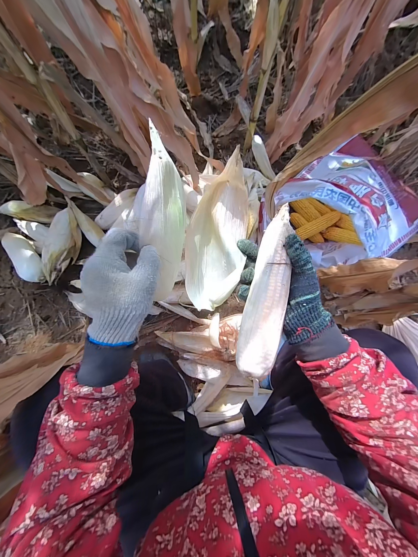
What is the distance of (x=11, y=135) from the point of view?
517 millimetres

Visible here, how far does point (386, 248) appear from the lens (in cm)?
78.9

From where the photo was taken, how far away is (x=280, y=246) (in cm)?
27.5

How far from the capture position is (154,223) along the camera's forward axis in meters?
0.26

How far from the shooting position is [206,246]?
1.189 feet

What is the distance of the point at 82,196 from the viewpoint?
87.2cm

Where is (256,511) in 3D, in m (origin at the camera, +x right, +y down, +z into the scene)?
(0.051, 0.249, 0.212)

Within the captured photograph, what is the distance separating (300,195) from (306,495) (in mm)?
652

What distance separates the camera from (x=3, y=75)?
540 millimetres

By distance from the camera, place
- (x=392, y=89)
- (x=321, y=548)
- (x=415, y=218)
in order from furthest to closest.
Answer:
1. (x=415, y=218)
2. (x=392, y=89)
3. (x=321, y=548)

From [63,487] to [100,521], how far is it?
0.05 m

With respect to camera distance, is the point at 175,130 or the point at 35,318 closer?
the point at 175,130

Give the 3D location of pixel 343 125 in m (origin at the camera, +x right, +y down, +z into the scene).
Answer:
(0.215, -0.245, 0.319)

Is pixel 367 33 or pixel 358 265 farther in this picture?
pixel 367 33

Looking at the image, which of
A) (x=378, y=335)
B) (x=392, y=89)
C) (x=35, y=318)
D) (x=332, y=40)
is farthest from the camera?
(x=35, y=318)

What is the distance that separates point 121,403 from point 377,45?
1.04 meters

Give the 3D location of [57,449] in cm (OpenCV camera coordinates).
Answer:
(-16.0, 18.1, 21.0)

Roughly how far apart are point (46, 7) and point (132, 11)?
0.18 m

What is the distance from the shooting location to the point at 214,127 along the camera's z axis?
1.03 m

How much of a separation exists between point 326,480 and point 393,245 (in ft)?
2.98

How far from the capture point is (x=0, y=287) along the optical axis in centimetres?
73.2

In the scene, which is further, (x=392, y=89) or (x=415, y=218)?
(x=415, y=218)

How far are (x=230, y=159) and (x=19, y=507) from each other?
467mm
